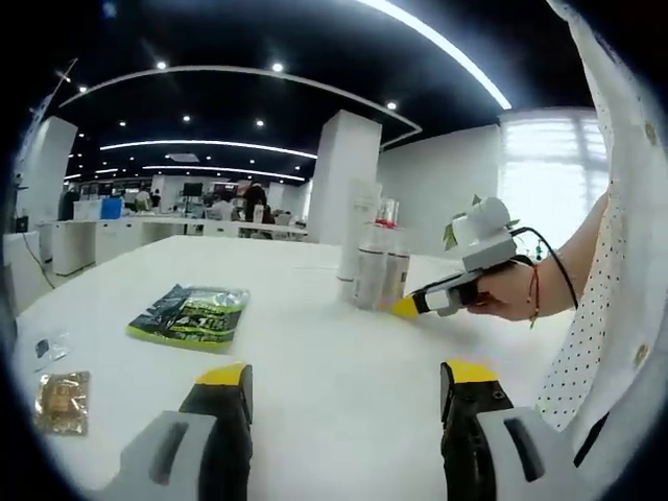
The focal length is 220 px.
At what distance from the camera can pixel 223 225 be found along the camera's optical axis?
209.3 centimetres

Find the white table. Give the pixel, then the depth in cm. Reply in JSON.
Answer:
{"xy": [313, 418], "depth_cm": 10.9}

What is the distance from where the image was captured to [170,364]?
115 millimetres

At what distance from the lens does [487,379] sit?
0.078 meters

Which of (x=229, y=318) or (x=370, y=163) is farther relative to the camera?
(x=370, y=163)

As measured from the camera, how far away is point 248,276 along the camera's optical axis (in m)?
0.382

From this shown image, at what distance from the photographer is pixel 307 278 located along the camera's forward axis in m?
0.434

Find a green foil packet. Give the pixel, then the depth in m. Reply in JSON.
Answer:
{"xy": [190, 316], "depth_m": 0.188}

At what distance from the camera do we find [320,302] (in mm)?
314

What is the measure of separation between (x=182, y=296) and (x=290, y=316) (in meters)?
0.148

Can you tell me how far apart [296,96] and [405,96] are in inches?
57.86

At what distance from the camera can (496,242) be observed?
18.7 cm

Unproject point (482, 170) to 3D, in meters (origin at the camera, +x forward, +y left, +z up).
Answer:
(2.059, -1.638, 1.111)

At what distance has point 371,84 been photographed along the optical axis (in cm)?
194.7

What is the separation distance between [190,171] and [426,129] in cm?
578.4

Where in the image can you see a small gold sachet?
[63, 401]

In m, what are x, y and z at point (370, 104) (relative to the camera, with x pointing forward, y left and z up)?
(2.258, -0.331, 2.032)

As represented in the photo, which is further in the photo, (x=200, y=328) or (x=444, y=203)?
(x=444, y=203)

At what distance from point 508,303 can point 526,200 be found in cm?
236.0
